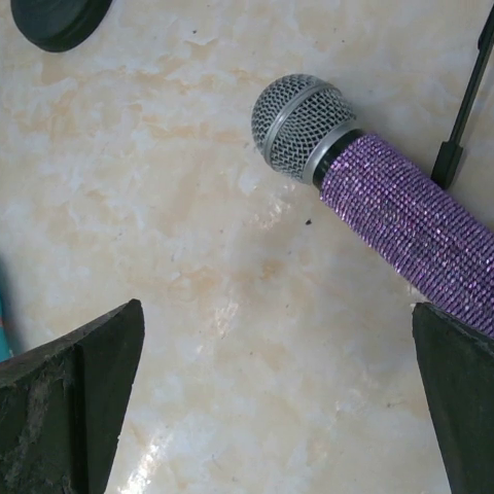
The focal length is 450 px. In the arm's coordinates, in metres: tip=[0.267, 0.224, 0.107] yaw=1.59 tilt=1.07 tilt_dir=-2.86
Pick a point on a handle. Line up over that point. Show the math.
Handle: pixel (450, 237)
Going straight down, the gripper lands at: (357, 313)
Gap right in the image ~ 0.051 m
Gap up in the image ~ 0.030 m
Image right, in the arm's axes = (cos(yaw), sin(yaw)) = (cos(1.59), sin(1.59)) = (-0.019, 1.000)
Image up, in the arm's axes = (-sin(yaw), cos(yaw)) = (-1.000, -0.019)
Move = gap right * image right + gap up * image up = 0.051 * (-0.019, 1.000) + 0.030 * (-1.000, -0.019) = (-0.031, 0.050) m
Goal = tip + move = (0.267, 0.224) + (-0.031, 0.050) = (0.236, 0.274) m
Distance to move = sqrt((-0.031)**2 + 0.050**2) = 0.059 m
Lined up to begin with (within 0.02 m)? 0.059 >= 0.02, so no
